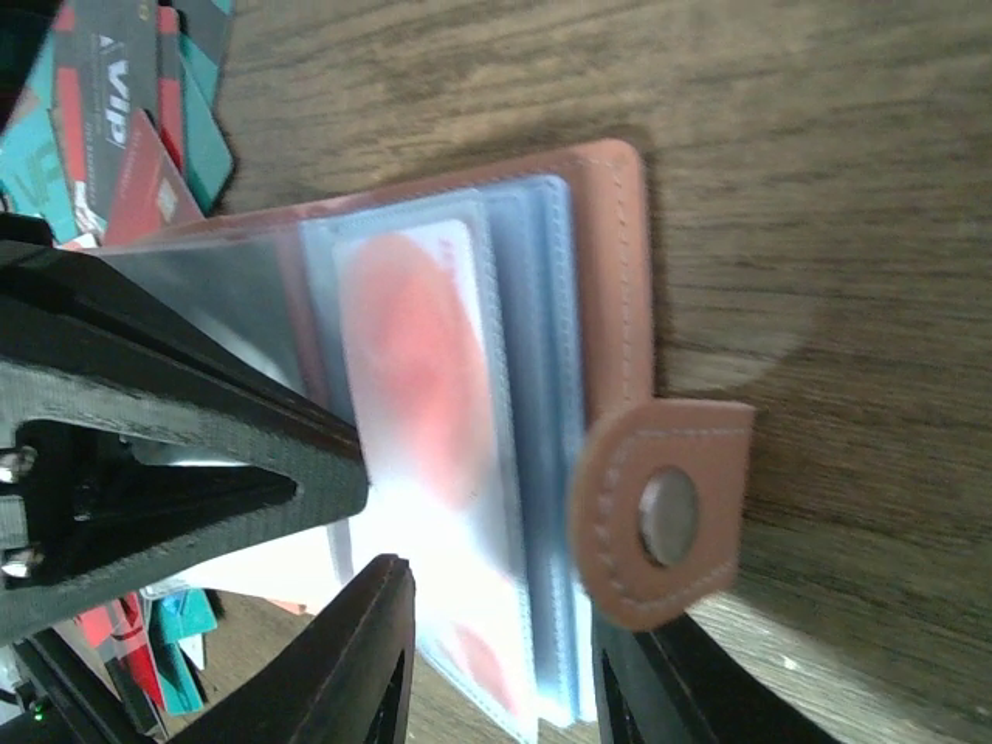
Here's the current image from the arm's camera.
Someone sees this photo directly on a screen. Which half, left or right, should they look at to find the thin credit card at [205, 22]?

left

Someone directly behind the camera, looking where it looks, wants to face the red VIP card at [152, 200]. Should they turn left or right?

left

